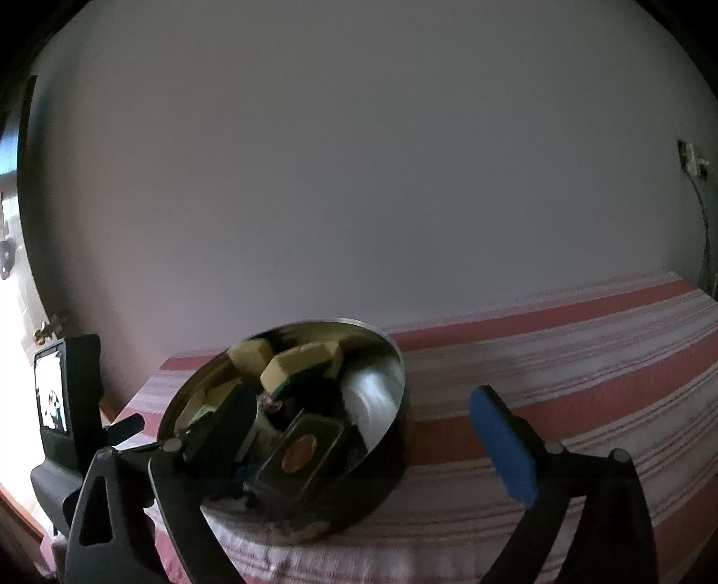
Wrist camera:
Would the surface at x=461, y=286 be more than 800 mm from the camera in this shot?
no
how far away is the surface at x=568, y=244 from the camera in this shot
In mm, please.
Approximately 367 mm.
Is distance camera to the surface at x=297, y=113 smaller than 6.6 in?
no
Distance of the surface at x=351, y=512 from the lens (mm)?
About 170 mm from the camera.
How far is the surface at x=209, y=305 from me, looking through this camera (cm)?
It's about 48.8 cm away.
